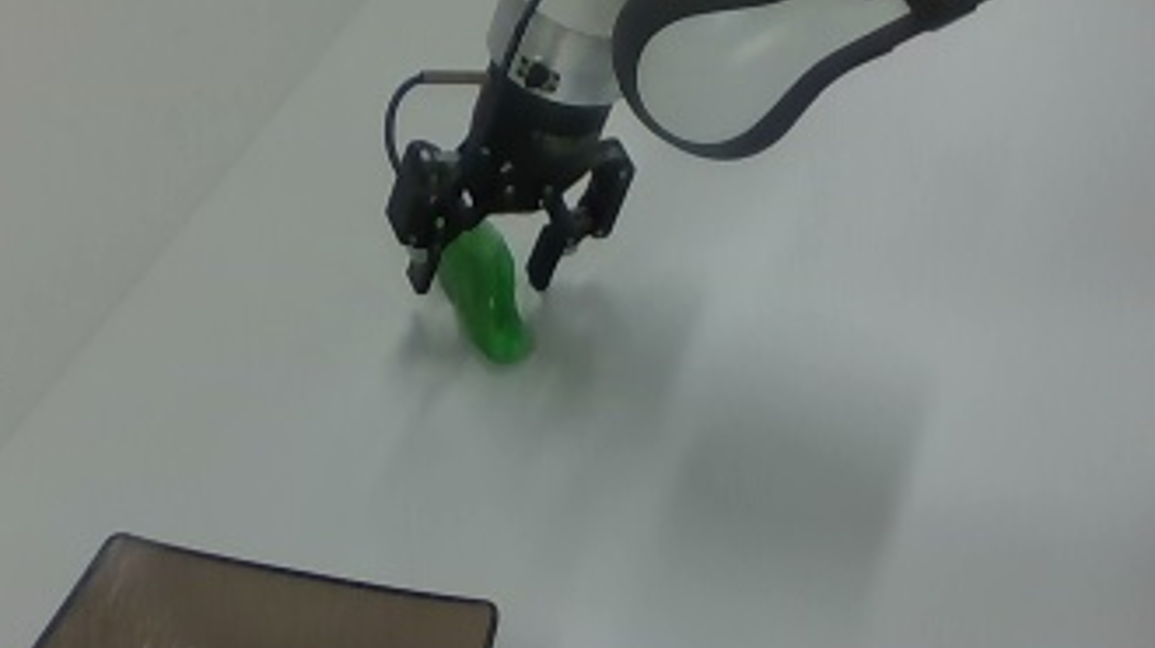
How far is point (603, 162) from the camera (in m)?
1.273
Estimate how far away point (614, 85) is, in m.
1.173
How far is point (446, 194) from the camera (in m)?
1.269
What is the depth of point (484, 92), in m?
1.217
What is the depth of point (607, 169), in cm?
127.9
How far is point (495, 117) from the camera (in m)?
1.207
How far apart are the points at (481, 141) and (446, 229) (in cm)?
6.4
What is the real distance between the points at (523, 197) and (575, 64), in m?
0.128
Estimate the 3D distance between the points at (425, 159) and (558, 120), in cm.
8.4
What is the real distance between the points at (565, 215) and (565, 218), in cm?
0.3
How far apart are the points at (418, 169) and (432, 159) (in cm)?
1.1
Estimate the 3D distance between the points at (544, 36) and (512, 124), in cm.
6.6
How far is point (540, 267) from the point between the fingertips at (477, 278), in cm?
4.1
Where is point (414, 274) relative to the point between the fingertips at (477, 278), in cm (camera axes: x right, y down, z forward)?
-4.0, 0.0, -3.1
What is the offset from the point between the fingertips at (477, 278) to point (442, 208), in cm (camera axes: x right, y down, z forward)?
-2.3, -3.9, -4.6
